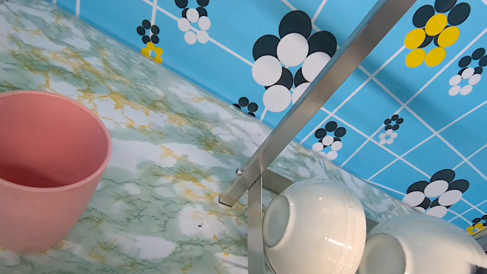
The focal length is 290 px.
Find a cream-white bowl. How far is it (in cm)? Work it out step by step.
Position in the image: (314, 228)
Endpoints: (262, 230), (364, 246)
Size in the image = sqrt((364 - 262)^2 + (246 - 230)^2) = 103 px
Actual size ≈ 10.4 cm
Depth = focal length * actual size / size in the image = 290 * 10.4 / 103 = 29.3 cm
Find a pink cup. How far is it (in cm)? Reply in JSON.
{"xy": [35, 142], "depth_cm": 22.3}
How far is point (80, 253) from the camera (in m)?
0.256
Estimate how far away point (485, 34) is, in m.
0.507
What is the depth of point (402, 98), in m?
0.584
